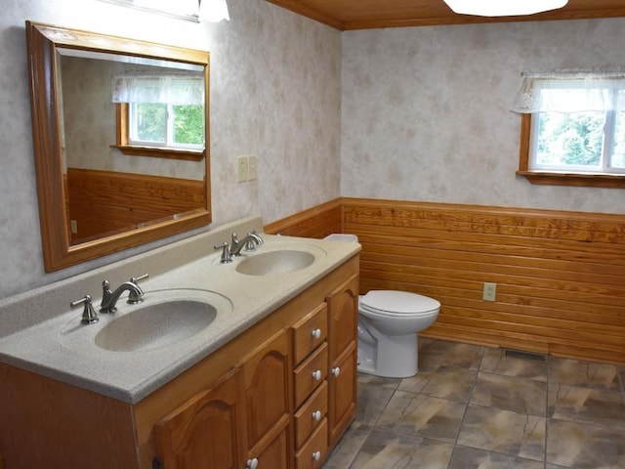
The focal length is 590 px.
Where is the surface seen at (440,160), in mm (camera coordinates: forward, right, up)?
(3646, 794, 456)

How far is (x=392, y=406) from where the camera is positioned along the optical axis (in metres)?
2.95

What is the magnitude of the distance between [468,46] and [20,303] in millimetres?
2844

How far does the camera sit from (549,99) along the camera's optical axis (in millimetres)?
3322

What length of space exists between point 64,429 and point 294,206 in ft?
6.54

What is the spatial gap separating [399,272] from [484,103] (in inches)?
46.1

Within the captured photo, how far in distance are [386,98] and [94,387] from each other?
111 inches

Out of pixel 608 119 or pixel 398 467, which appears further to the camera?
pixel 608 119

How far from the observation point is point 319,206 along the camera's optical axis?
3.57 meters

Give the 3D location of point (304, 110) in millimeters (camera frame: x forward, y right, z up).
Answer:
(3273, -46, 686)

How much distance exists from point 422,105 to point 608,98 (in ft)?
3.37

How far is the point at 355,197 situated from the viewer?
12.8ft

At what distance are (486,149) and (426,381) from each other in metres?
1.42

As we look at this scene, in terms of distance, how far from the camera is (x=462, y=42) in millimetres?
3471

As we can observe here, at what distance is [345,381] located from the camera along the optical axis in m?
2.59

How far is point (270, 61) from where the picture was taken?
2867 mm

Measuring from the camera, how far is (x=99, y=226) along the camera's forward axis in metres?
1.87

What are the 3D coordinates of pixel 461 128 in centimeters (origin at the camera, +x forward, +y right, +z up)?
(356, 90, 64)

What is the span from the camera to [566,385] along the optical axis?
3.19m

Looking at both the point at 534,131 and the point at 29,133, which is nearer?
the point at 29,133

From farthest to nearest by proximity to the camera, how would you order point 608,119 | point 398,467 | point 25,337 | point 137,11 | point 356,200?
1. point 356,200
2. point 608,119
3. point 398,467
4. point 137,11
5. point 25,337

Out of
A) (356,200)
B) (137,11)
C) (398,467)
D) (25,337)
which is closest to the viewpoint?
(25,337)

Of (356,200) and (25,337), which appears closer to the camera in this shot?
(25,337)
